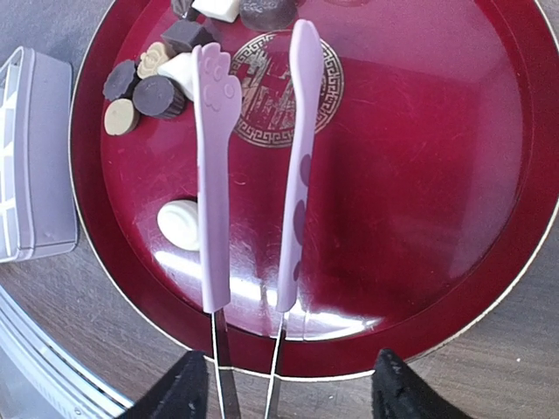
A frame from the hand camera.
Operator: Which half of the picture (right or left) would you mask so that the part of the red plate at pixel 435,179 disappears? Return JSON.
Robot: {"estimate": "right"}
Operator: The red plate at pixel 435,179 lands on which side, right or left, if the image is flipped side-to-side? Return JSON.
Robot: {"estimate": "left"}
